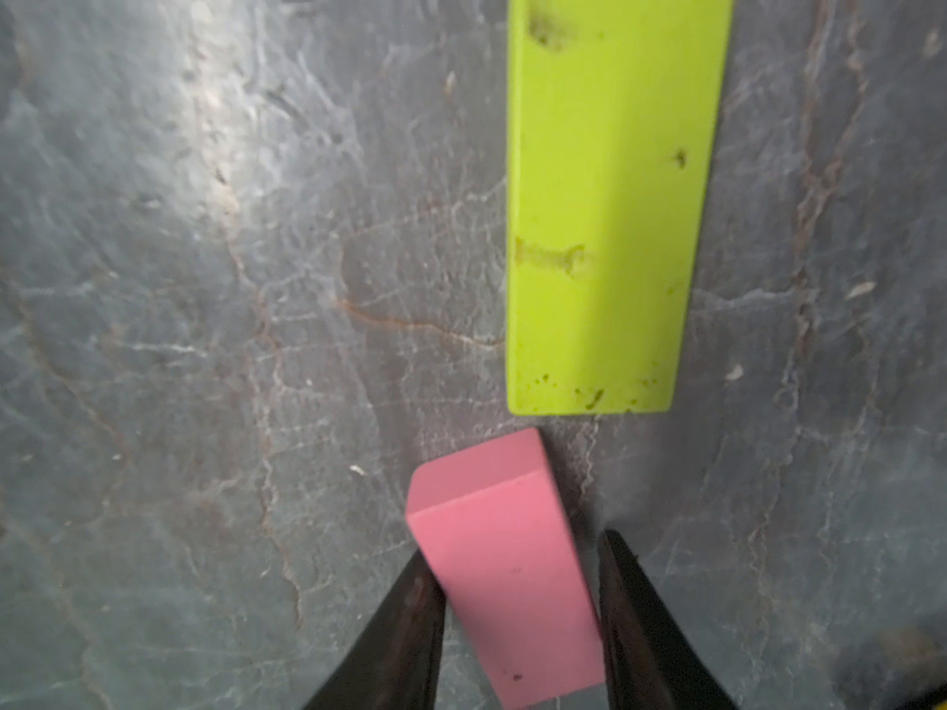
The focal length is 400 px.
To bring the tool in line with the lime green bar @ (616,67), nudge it right.
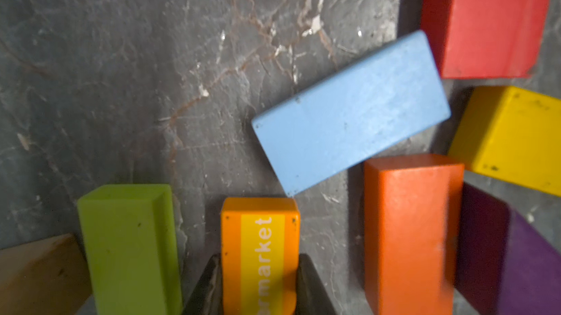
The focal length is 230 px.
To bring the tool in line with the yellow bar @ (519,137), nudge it right.
